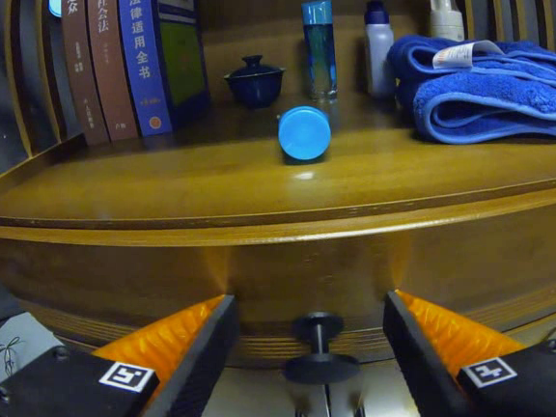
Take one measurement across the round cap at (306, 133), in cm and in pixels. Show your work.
Physical size ~ 3.0 cm
Edge pixels: (278, 133), (330, 133)
Size in the image = 330 - 278 = 52 px
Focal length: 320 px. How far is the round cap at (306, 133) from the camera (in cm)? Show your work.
Distance = focal length * physical size / size in the image = 320 * 3.0 / 52 = 18.5 cm
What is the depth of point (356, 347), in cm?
14.1
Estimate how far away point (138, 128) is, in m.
0.312
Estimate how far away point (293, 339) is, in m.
0.141
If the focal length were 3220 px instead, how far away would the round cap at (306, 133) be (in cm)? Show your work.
Distance = focal length * physical size / size in the image = 3220 * 3.0 / 52 = 185.8 cm
